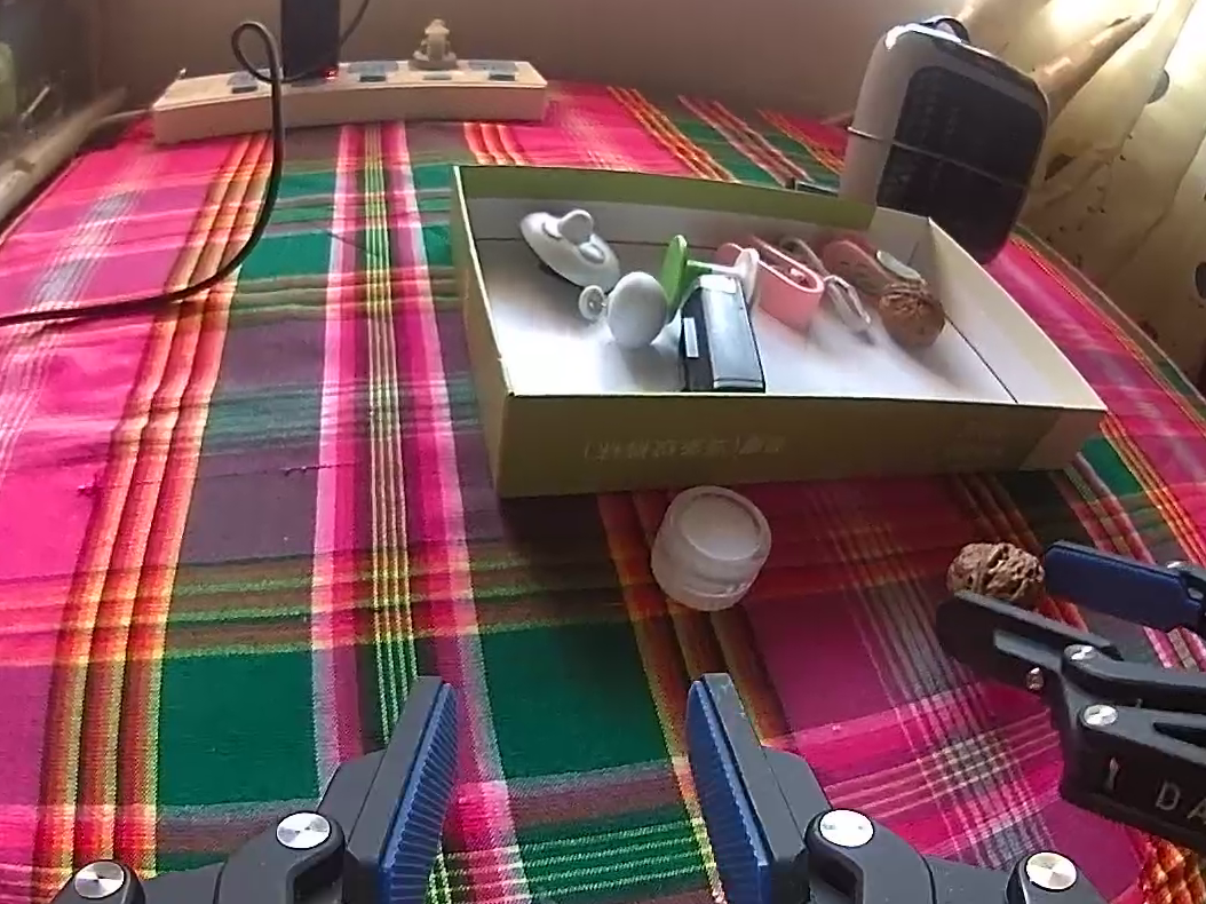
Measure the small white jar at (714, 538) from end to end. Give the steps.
Real size ≈ 3.1 cm
Endpoints: (682, 604), (737, 493)
Apparent size = sqrt((737 - 682)^2 + (604 - 493)^2) = 124 px
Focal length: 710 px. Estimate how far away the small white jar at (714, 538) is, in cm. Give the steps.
Distance = focal length * real size / apparent size = 710 * 3.1 / 124 = 17.8 cm
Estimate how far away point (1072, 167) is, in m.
0.528
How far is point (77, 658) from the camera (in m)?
0.135
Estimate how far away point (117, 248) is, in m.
0.249
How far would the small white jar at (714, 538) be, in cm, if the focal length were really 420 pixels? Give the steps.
Distance = focal length * real size / apparent size = 420 * 3.1 / 124 = 10.5 cm
